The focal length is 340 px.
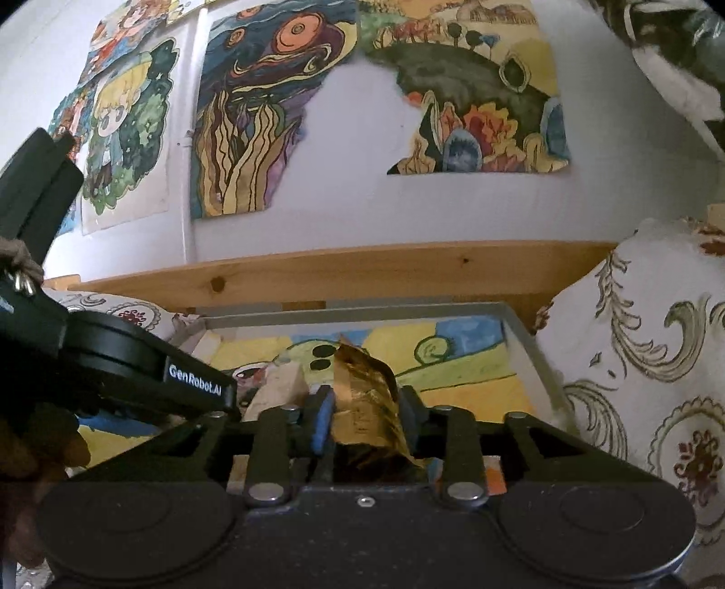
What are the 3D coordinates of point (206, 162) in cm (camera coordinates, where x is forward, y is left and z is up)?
(41.5, 22.9, 21.5)

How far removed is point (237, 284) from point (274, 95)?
26.5 centimetres

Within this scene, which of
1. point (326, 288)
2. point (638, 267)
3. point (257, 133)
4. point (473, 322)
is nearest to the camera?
point (638, 267)

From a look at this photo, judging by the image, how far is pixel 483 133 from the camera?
355mm

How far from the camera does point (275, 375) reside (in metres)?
0.240

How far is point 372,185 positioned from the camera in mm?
391

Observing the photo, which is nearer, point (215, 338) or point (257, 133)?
point (215, 338)

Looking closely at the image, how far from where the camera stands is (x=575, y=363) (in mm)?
203

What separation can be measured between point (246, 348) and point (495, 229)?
1.041ft

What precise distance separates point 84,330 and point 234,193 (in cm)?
39.3

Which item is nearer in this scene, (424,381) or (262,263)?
(424,381)

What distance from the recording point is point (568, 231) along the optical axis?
35.9 cm

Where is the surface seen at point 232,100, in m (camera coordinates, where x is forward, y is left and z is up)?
(0.392, 0.193, 0.305)

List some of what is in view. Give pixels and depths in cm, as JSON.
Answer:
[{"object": "gold foil snack", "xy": [365, 399], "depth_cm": 13.2}]

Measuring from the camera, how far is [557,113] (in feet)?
1.079

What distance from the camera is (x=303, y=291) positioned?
36.2cm

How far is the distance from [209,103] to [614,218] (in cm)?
59.1

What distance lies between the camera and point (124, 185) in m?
0.445
